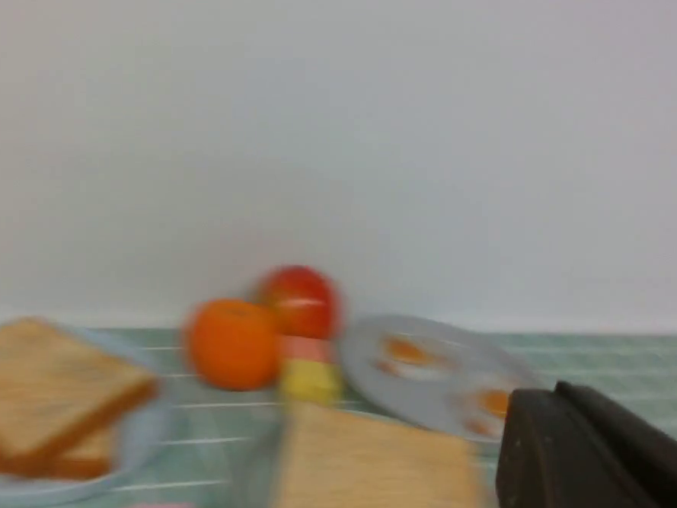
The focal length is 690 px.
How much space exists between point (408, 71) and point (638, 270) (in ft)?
1.24

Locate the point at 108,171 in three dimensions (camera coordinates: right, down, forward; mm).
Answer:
(-181, -65, 531)

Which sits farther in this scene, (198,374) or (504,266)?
(504,266)

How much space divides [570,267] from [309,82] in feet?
1.19

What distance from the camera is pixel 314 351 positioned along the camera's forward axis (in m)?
0.55

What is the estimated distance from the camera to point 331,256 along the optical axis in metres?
0.64

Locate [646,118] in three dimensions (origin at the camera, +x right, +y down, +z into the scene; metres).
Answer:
(0.298, -0.132, 0.702)

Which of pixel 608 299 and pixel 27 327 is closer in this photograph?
pixel 27 327

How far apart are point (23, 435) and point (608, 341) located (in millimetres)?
674

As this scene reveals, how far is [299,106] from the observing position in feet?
1.86

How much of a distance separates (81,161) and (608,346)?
0.62 m

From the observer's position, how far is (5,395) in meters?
0.40

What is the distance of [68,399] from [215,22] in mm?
291

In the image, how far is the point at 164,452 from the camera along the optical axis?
0.46m

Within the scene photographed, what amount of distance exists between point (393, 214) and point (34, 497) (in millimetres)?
387

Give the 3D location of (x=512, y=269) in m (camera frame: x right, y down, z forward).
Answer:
(0.178, 0.017, 0.724)

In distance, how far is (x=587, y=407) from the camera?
10.6 cm

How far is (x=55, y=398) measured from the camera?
1.330ft

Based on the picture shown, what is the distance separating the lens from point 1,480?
382mm

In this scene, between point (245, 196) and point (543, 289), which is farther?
point (543, 289)

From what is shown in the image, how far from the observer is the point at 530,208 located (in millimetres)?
698
